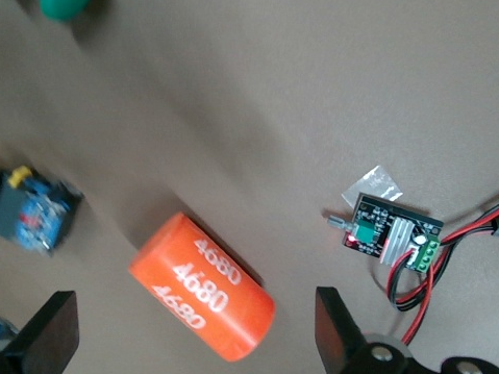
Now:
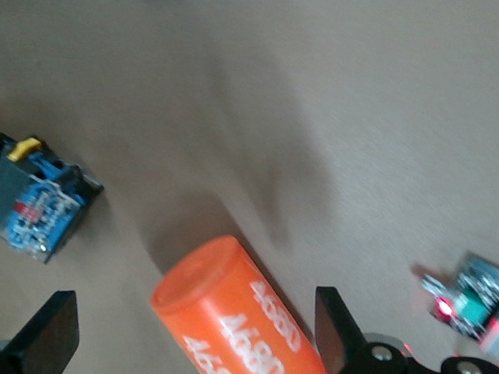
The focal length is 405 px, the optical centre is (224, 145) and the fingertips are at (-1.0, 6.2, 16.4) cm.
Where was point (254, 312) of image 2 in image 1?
[199, 261]
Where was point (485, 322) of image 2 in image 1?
[379, 241]
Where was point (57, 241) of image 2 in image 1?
[56, 239]
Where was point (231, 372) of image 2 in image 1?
[190, 305]
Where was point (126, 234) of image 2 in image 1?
[107, 226]
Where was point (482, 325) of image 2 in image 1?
[379, 244]
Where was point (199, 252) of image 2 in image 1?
[161, 228]
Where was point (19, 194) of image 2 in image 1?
[20, 208]
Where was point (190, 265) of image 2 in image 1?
[154, 238]
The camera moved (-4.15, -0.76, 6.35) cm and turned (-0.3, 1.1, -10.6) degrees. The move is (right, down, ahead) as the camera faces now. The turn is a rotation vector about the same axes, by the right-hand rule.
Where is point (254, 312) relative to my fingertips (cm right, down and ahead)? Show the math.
Match in image 1: (199, 261)
Lens distortion: small
Corrected for the turn = (199, 261) rotated by (0.3, -1.1, 10.6) degrees = (171, 252)
Disparity in x = 171 - 254 = -83 px
Pixels from centre = 171 - 224 = -53 px
Depth = (focal length * move right - pixels from centre * move ahead) / disparity = (405 * (-4.15) - (-53) * 6.35) / (-83) = (-1680.75 - (-336.55)) / (-83) = -1344.2 / (-83) = 16.2 cm
Right of the camera = (x - centre x) * depth / focal length = (254 - 224) * 16.2 / 405 = 1.2 cm
Down from the camera = (y - centre y) * depth / focal length = (312 - 145) * 16.2 / 405 = 6.7 cm
From the fingertips = (right, down, depth) - fingertips = (1.2, 6.7, 16.2) - (-1.0, 6.2, 16.4) = (2.2, 0.5, -0.2) cm
Would closing now pinch that exact spot? maybe
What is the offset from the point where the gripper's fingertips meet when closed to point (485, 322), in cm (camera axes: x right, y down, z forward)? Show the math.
Match in image 1: (379, 241)
Lens distortion: small
Corrected for the turn = (379, 241) rotated by (0.3, -1.1, 10.6) degrees = (350, 264)
Disparity in x = 350 - 485 = -135 px
Pixels from centre = 350 - 224 = 126 px
Depth = (focal length * move right - pixels from centre * move ahead) / disparity = (405 * (-4.15) - 126 * 6.35) / (-135) = (-1680.75 - 800.1) / (-135) = -2480.85 / (-135) = 18.4 cm
Right of the camera ~ 12.0 cm
Down from the camera ~ 8.2 cm
From the fingertips = (right, down, depth) - fingertips = (12.0, 8.2, 18.4) - (-1.0, 6.2, 16.4) = (13.0, 2.0, 2.0) cm
Would closing now pinch that exact spot? no
